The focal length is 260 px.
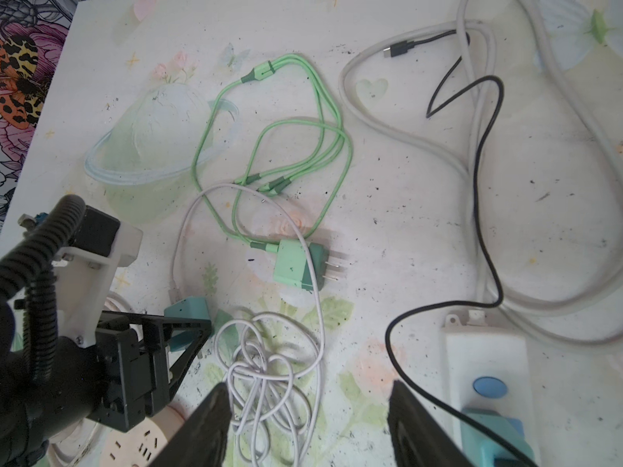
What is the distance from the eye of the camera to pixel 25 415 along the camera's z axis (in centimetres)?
13.8

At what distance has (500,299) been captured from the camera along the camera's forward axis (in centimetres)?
20.5

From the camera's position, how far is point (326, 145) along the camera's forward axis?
288mm

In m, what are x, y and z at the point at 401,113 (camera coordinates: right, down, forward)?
(0.090, -0.112, 0.269)

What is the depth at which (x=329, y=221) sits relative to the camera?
269mm

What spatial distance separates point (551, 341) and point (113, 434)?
16.23 inches

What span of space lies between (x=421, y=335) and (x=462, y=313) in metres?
0.038

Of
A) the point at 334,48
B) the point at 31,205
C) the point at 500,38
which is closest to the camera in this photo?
the point at 500,38

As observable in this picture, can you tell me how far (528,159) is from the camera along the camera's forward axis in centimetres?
22.6

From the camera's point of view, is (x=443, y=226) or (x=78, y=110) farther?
(x=78, y=110)

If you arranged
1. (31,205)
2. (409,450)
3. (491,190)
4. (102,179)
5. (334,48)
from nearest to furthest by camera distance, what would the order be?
1. (409,450)
2. (491,190)
3. (334,48)
4. (102,179)
5. (31,205)

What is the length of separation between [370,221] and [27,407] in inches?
10.44

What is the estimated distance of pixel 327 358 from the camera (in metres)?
0.243

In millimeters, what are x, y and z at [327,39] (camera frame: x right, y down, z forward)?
(18, -210, 315)

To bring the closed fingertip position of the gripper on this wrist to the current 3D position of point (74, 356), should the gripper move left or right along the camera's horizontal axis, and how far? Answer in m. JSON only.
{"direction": "left", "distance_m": 0.156}

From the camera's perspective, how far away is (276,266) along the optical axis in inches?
9.82

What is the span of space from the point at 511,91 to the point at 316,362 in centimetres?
28.6

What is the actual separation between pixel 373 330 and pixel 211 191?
0.240 metres

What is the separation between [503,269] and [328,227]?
0.154 meters

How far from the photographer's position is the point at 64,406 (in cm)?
15.6

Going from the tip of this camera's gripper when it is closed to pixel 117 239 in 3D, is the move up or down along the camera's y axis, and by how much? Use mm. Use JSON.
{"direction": "up", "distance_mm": 51}

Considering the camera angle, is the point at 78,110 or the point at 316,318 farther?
the point at 78,110

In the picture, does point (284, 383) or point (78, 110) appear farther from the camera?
point (78, 110)

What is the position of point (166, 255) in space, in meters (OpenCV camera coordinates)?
(-0.181, 0.027, 0.326)

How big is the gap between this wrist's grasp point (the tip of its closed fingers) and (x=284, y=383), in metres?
0.177

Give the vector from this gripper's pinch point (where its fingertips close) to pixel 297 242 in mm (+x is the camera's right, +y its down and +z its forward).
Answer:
(-11, -46, 156)

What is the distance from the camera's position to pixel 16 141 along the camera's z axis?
0.497 m
